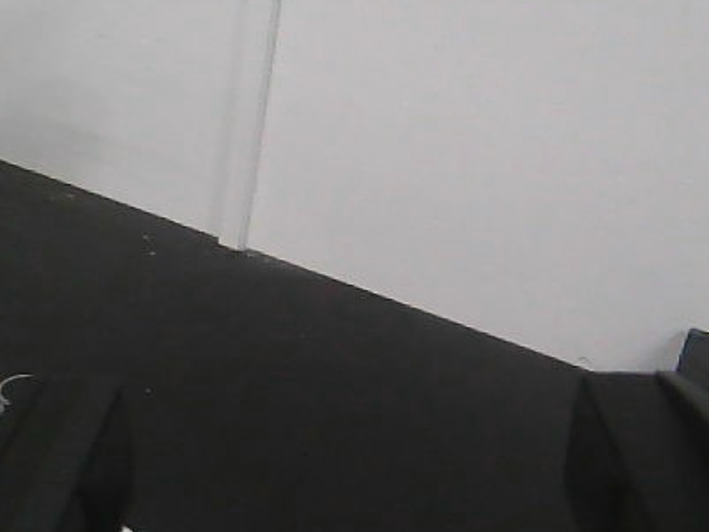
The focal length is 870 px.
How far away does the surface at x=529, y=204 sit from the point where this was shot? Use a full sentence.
The surface at x=529, y=204 has a depth from the camera of 75.5 cm.

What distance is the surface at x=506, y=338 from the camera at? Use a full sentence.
The z-distance from the camera to the surface at x=506, y=338 is 80.1 cm.

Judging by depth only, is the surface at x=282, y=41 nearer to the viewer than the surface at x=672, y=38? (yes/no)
No

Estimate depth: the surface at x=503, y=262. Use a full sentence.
The camera is separated from the surface at x=503, y=262 by 78.1 cm.

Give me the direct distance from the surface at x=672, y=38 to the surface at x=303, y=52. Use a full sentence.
The distance separating the surface at x=672, y=38 and the surface at x=303, y=52 is roughly 32.5 cm.

